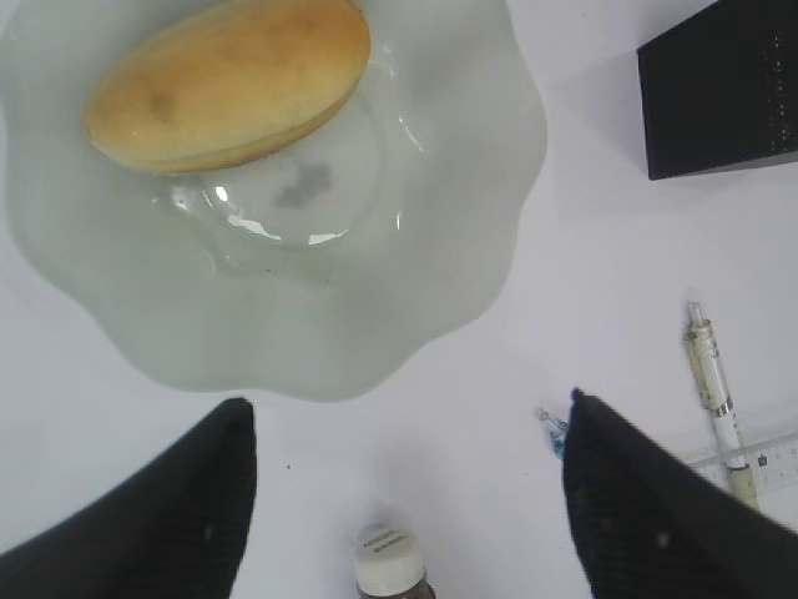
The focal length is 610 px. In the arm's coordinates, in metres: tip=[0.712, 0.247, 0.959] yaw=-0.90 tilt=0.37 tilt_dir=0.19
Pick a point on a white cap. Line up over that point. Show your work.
White cap: pixel (389, 562)
Where the gripper would land: (343, 329)
Offset right in the image ~ 0.020 m
Offset up in the image ~ -0.104 m
Image right, in the arm's axes = (cos(yaw), sin(yaw)) = (cos(-0.90), sin(-0.90)) = (0.622, -0.783)
Image up, in the arm's axes = (-sin(yaw), cos(yaw)) = (0.783, 0.622)
Move = offset right * image right + offset up * image up = 0.020 * (0.622, -0.783) + (-0.104) * (0.783, 0.622) = (-0.069, -0.080) m
Goal = tip + move = (0.712, 0.247) + (-0.069, -0.080) = (0.643, 0.167) m
Distance to move = sqrt((-0.069)**2 + (-0.080)**2) = 0.106 m
Lined up already (within 0.02 m)? 0.106 >= 0.02, so no
